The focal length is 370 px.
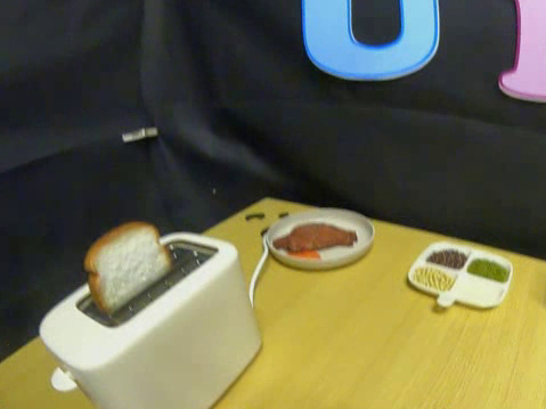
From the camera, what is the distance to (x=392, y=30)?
23.74 inches

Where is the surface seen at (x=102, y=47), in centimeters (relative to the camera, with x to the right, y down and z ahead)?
(-47.7, -50.7, 84.6)

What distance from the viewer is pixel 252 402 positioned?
350mm

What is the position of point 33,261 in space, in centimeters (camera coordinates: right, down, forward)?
(-61.2, 11.9, 79.4)

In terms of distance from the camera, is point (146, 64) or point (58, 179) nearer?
point (58, 179)

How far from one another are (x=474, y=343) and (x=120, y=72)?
1058 mm

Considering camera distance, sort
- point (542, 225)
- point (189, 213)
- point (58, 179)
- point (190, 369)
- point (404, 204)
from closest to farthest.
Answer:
point (190, 369)
point (542, 225)
point (404, 204)
point (58, 179)
point (189, 213)

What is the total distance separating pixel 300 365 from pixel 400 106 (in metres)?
0.548

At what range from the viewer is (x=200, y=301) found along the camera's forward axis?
0.333m

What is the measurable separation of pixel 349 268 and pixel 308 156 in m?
0.354

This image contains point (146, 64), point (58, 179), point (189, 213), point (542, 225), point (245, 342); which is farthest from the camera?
point (189, 213)

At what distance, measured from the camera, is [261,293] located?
0.551 m

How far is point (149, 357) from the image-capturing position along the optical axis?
283 millimetres

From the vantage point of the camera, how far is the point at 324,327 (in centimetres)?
45.3

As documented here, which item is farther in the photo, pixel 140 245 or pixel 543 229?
pixel 543 229

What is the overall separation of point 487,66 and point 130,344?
672 millimetres

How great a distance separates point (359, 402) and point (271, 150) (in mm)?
694

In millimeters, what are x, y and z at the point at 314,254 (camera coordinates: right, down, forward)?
(71, 99, 639)

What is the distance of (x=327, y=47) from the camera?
69.5 centimetres

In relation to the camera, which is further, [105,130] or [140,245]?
[105,130]

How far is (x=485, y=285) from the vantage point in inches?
18.58

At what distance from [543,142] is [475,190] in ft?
0.563

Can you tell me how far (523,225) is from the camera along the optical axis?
0.588 meters
